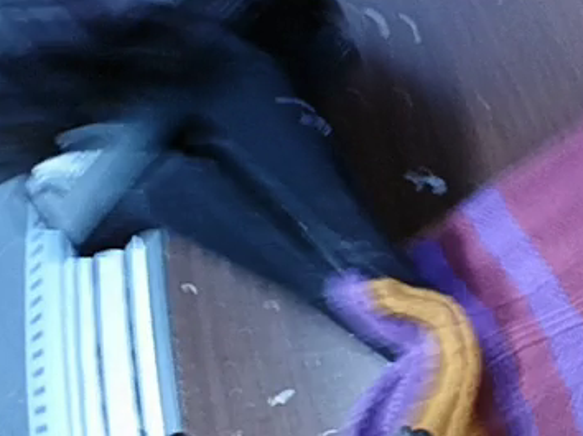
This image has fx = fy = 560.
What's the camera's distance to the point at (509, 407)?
131 mm
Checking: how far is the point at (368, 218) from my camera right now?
134 mm
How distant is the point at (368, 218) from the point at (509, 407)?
62 mm
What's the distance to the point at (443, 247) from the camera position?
156 mm
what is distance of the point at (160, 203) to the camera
133 mm
